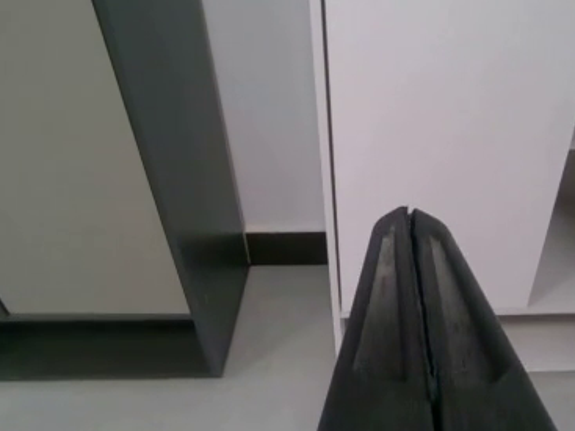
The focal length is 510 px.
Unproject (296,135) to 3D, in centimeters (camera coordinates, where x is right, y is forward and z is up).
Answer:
(1.6, 81.2, 12.0)

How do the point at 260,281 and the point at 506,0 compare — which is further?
the point at 260,281

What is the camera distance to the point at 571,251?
69.3 centimetres

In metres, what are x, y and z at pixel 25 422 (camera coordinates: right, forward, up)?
(-0.355, 0.766, -0.286)

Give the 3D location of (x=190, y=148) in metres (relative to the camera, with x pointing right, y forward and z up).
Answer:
(-0.113, 0.661, 0.079)

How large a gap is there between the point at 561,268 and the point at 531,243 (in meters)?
0.15

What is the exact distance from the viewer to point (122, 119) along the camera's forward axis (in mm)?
527

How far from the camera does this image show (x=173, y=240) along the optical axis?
61.2 cm

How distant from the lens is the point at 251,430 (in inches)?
27.77

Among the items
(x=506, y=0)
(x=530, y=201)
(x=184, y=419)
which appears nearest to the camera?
(x=506, y=0)

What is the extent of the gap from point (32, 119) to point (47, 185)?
0.246ft

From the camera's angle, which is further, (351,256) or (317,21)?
(351,256)

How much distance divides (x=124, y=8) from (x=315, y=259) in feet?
1.80

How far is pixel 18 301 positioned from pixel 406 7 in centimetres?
57.7

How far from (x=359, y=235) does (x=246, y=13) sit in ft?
1.13

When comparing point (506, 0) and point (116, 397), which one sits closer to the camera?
point (506, 0)

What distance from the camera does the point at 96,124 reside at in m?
0.54

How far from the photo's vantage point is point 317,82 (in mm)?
478

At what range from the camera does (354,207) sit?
555 millimetres

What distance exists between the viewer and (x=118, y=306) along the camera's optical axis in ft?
2.25

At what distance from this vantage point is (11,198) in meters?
0.60

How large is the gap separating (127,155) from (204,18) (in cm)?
26.8

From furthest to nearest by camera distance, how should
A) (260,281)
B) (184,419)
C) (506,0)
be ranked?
(260,281) > (184,419) > (506,0)
